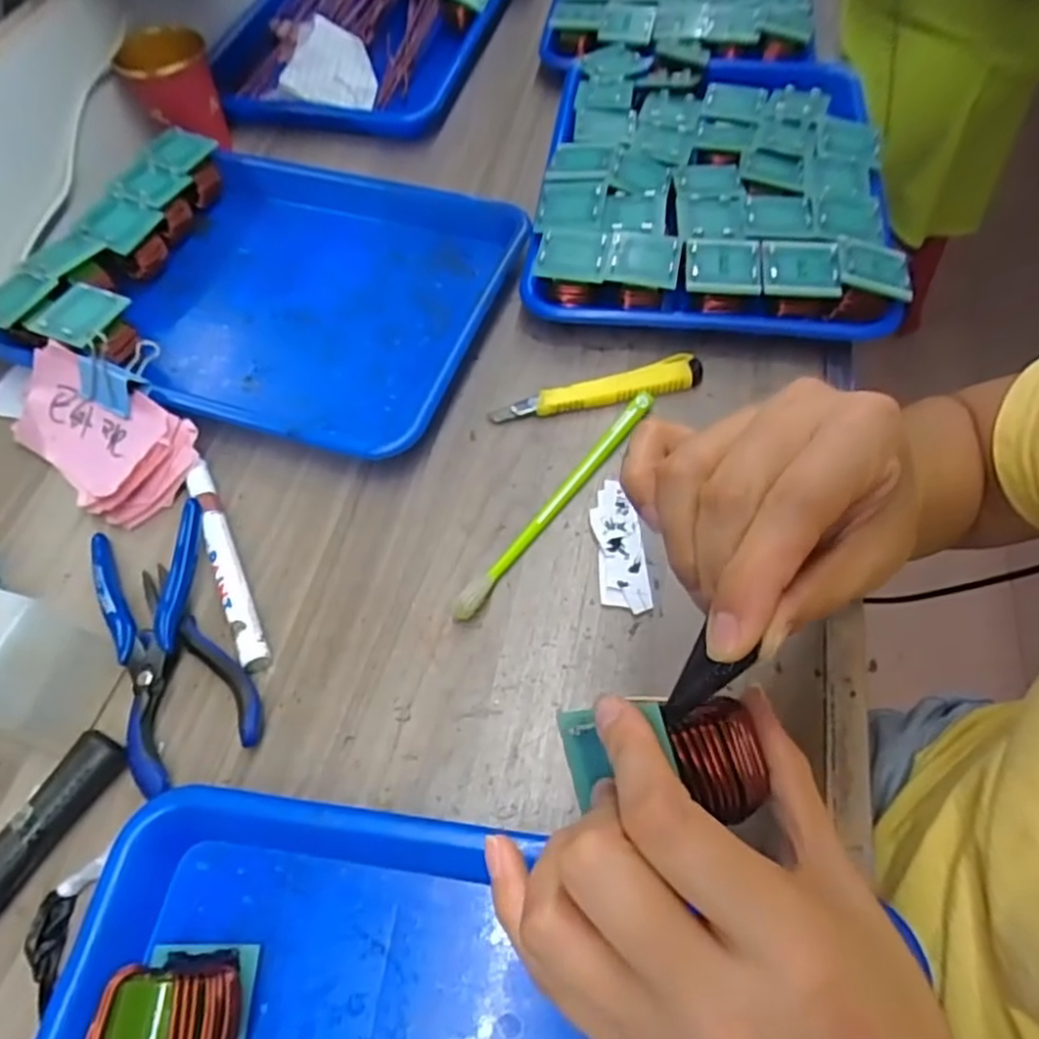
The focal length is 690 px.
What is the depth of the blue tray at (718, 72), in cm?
52.4
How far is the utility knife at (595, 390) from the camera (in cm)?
44.8
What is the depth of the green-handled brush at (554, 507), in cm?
40.3
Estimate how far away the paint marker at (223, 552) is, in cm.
39.2
